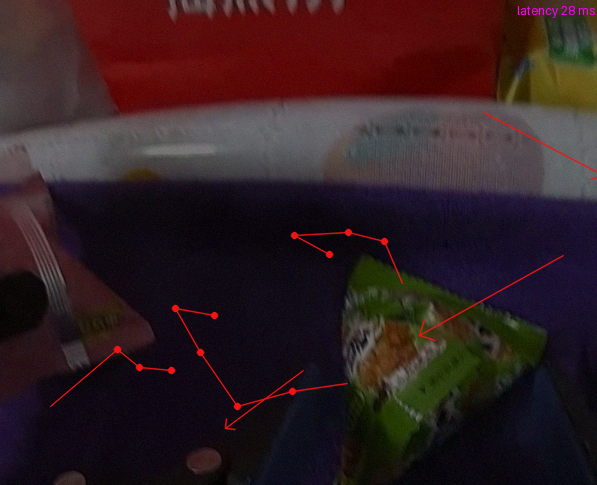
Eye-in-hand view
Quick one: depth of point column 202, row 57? 225 millimetres
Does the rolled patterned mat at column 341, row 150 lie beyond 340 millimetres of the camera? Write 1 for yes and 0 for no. 0
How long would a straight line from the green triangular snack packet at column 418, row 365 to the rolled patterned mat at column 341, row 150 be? 95 millimetres
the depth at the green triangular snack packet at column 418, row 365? 106 millimetres
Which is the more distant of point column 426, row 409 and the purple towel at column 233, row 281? The purple towel at column 233, row 281
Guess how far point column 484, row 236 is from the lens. 159 millimetres
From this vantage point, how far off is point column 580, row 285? 146 millimetres
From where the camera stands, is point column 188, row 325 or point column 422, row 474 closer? Point column 422, row 474
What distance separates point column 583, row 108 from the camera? 174 millimetres
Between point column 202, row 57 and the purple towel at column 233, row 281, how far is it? 115 millimetres
